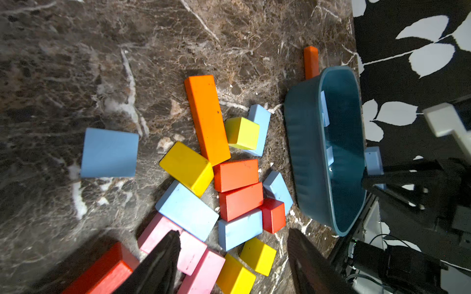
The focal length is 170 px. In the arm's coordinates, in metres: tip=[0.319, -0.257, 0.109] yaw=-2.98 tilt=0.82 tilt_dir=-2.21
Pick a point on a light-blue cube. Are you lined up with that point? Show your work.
Light-blue cube: at (110, 147)
Where the gripper would land if lowered straight down: (182, 205)
Offset right in the image ≈ -0.057 m
Offset up in the image ≈ 0.049 m
Image right, in the arm's axes = (cos(yaw), sin(yaw)) = (cos(-2.98), sin(-2.98)) = (-0.987, -0.161)
Image up, in the arm's axes = (-sin(yaw), cos(yaw)) = (0.161, -0.987)
Move = offset right × image right + offset up × image up = -0.057 × (-0.987, -0.161) + 0.049 × (0.161, -0.987) = (0.064, -0.039) m
Goal = tip + move = (0.319, -0.257) + (0.064, -0.039) = (0.383, -0.296) m
Distance to move = √(0.064² + (-0.039)²) = 0.075 m
Lined up (within 0.02 m)? 0.075 ≥ 0.02, so no
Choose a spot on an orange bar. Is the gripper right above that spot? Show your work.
Orange bar: at (200, 86)
Where the gripper would land if lowered straight down: (182, 205)
Offset right in the image ≈ 0.016 m
Offset up in the image ≈ 0.109 m
Image right, in the arm's axes = (cos(yaw), sin(yaw)) = (cos(-2.98), sin(-2.98)) = (-0.987, -0.161)
Image up, in the arm's axes = (-sin(yaw), cos(yaw)) = (0.161, -0.987)
Move = offset right × image right + offset up × image up = 0.016 × (-0.987, -0.161) + 0.109 × (0.161, -0.987) = (0.002, -0.110) m
Goal = tip + move = (0.319, -0.257) + (0.002, -0.110) = (0.321, -0.367) m
Distance to move = √(0.002² + (-0.110)²) = 0.110 m
Lined up (within 0.02 m)? 0.110 ≥ 0.02, so no
